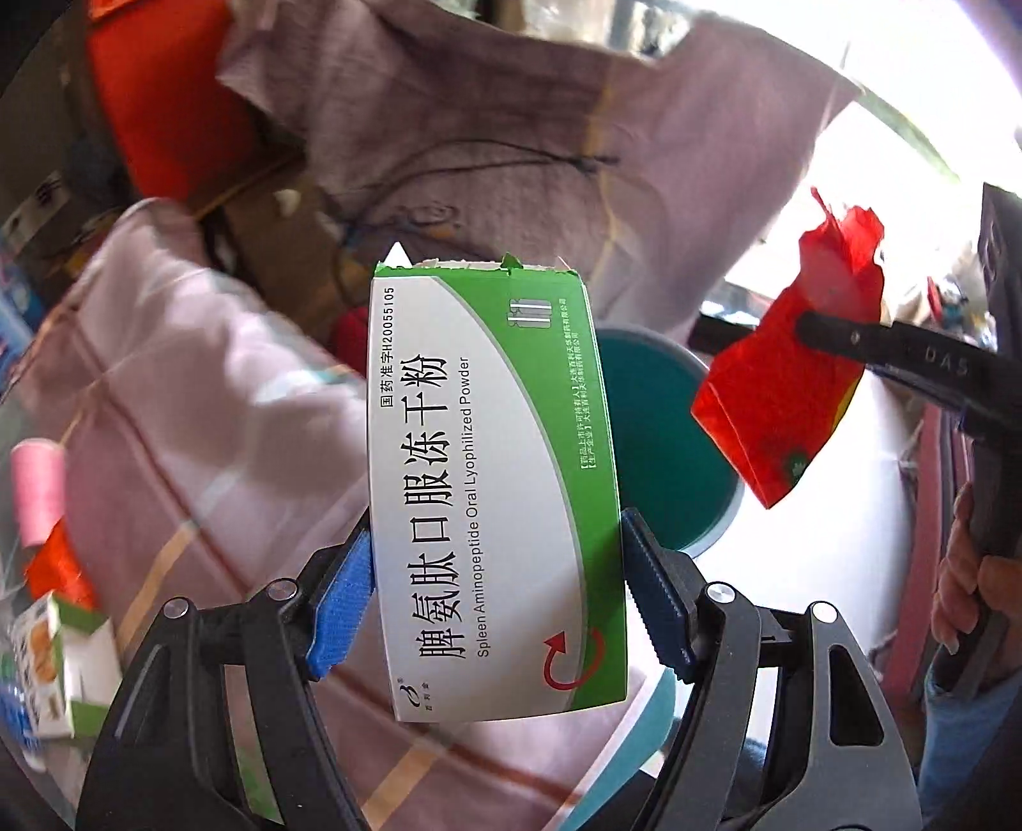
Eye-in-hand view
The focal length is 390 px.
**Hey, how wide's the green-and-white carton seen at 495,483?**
~2.8 inches

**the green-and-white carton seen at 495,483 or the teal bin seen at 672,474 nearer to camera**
the green-and-white carton

